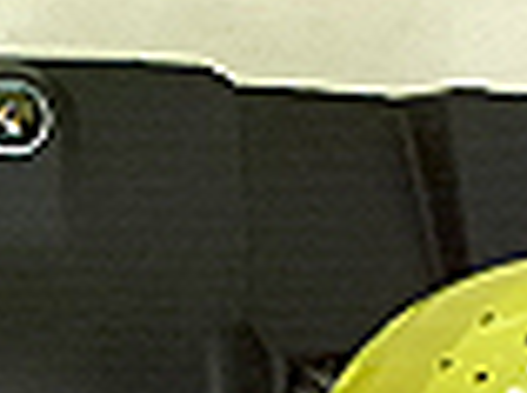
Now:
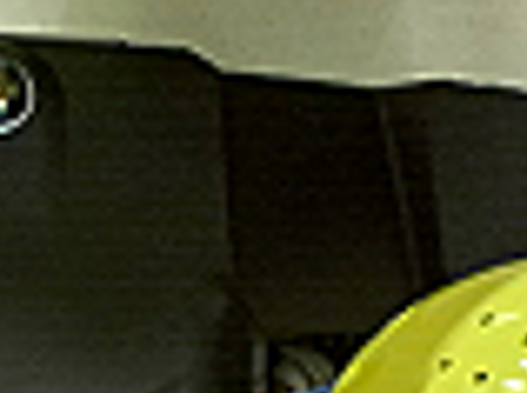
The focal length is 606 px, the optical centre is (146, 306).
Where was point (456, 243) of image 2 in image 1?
[482, 253]
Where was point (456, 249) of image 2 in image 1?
[481, 260]
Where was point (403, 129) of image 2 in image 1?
[425, 138]
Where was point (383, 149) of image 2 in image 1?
[405, 161]
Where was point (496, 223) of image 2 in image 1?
out of view
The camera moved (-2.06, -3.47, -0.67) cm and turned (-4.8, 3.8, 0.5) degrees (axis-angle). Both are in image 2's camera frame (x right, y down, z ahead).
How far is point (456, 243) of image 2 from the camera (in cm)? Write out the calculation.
Same point in image 1: (482, 253)
Lens distortion: small
Without the rotation = (482, 253) rotated by (4.8, -3.8, -0.5) degrees = (434, 201)
Shift in y = 201 - 243 = -42 px
Pixels from centre = 201 - 306 = -105 px
Depth = (focal length * move down - pixels from centre * move ahead) / shift = (606 * (-3.47) - (-105) * (-0.67)) / (-42) = (-2102.82 - 70.35) / (-42) = -2173.17 / (-42) = 51.7 cm
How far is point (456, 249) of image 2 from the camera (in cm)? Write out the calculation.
Same point in image 1: (481, 260)
Lens distortion: small
Without the rotation = (481, 260) rotated by (4.8, -3.8, -0.5) degrees = (433, 208)
Shift in y = 208 - 249 = -41 px
Pixels from centre = 208 - 306 = -98 px
Depth = (focal length * move down - pixels from centre * move ahead) / shift = (606 * (-3.47) - (-98) * (-0.67)) / (-41) = (-2102.82 - 65.66) / (-41) = -2168.48 / (-41) = 52.9 cm
